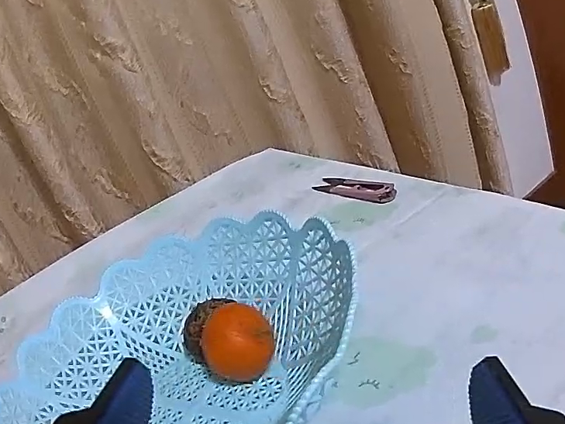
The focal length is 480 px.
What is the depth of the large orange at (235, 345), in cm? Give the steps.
Actual size ≈ 3.9 cm
Endpoints: (225, 378), (249, 306)
Size in the image = sqrt((249 - 225)^2 + (378 - 306)^2) = 76 px
Depth = focal length * actual size / size in the image = 480 * 3.9 / 76 = 24.6 cm
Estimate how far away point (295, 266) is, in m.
0.26
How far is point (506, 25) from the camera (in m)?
1.16
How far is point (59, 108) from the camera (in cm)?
68.2
